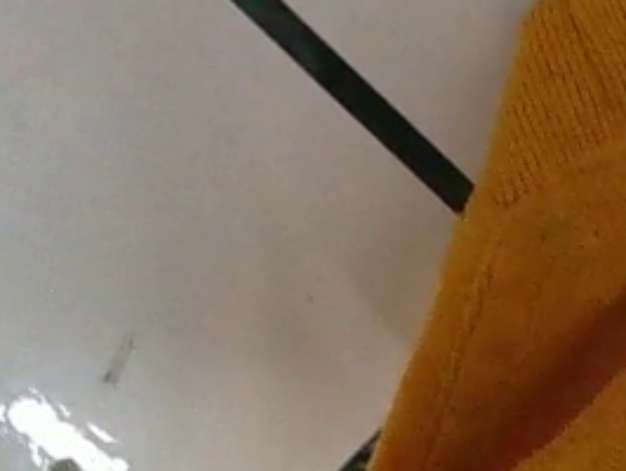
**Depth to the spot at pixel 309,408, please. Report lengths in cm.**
11.5cm from the camera.

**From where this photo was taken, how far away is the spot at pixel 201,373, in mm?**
Close to 116mm.

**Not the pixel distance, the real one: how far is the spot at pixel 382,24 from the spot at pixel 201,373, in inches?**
It's about 1.8in.

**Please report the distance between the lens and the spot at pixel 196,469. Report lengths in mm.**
It's roughly 118mm from the lens.

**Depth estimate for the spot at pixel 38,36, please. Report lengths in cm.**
Around 11.2cm.

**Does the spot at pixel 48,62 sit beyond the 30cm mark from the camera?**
No

